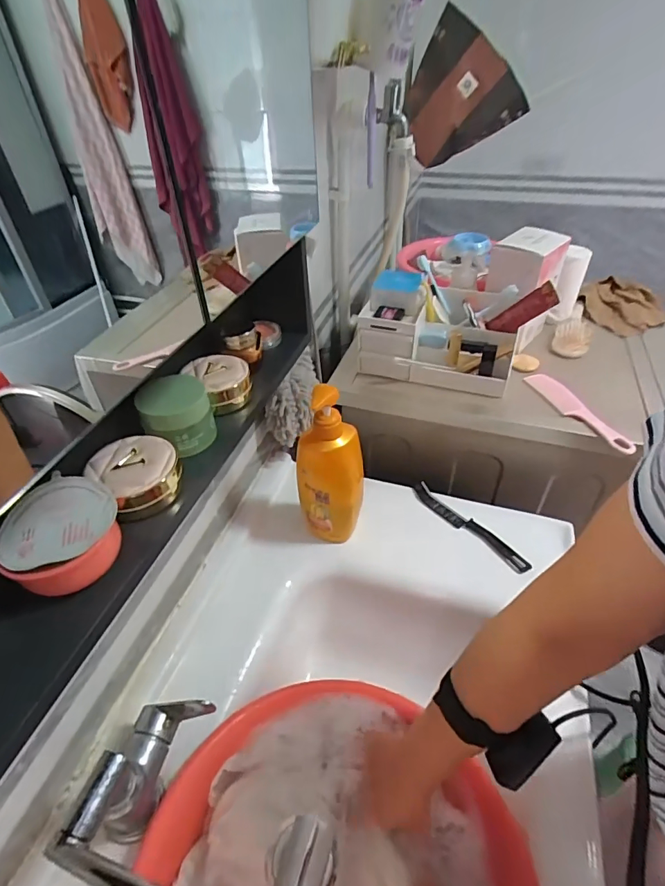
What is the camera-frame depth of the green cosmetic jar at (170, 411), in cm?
41.2
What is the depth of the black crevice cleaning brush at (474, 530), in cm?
69.2
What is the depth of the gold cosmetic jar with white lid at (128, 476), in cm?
37.6
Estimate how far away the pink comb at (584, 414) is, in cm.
70.4
